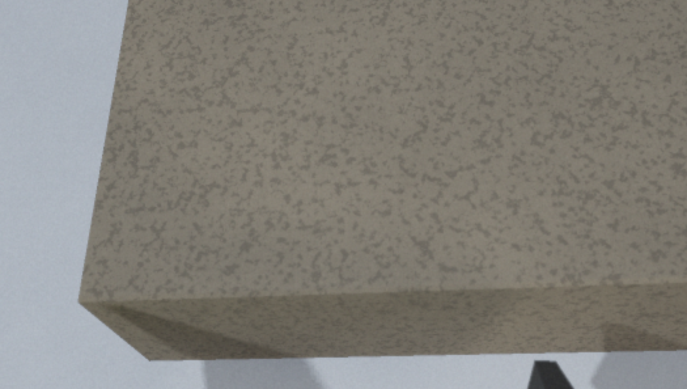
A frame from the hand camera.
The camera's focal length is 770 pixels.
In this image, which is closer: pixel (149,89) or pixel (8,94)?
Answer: pixel (149,89)
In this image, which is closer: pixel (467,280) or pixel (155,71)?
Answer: pixel (467,280)
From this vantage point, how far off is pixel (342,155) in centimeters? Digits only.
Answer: 15.6
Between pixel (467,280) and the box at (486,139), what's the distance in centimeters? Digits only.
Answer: 3.0
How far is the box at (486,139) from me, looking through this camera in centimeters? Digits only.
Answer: 15.4
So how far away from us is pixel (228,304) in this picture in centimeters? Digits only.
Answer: 14.9
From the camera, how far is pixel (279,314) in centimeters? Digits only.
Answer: 15.4
